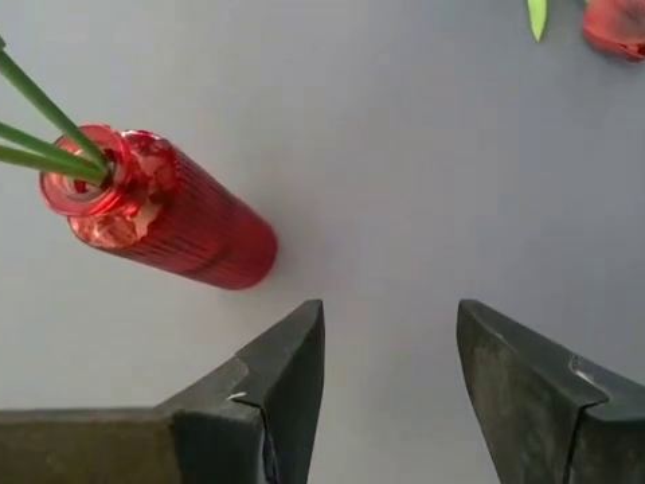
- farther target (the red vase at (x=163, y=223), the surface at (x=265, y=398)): the red vase at (x=163, y=223)
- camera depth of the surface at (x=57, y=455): 0.038 meters
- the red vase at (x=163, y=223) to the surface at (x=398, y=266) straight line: 0.138 meters
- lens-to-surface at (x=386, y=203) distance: 0.269 meters
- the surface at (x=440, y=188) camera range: 0.263 meters
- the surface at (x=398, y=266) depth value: 0.258 meters
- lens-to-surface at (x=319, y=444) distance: 0.246 meters
